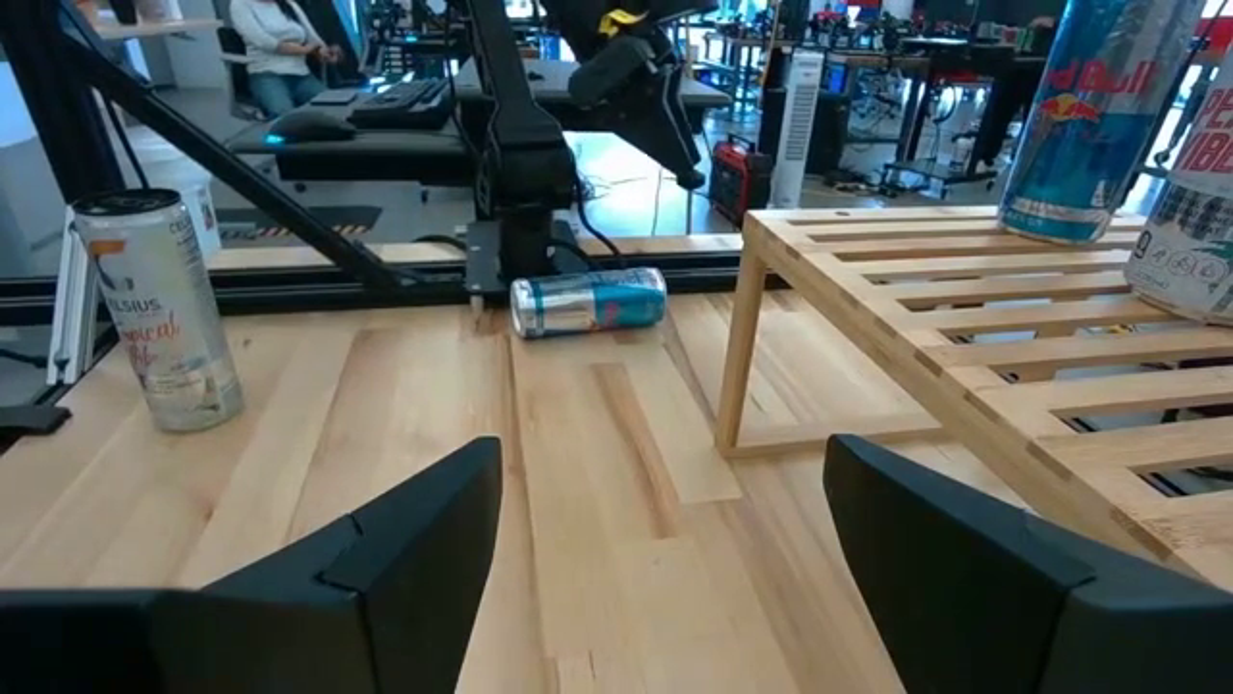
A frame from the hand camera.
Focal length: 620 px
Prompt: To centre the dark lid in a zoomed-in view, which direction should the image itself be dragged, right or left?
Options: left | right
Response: right

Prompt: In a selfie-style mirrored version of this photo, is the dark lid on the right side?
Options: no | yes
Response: yes

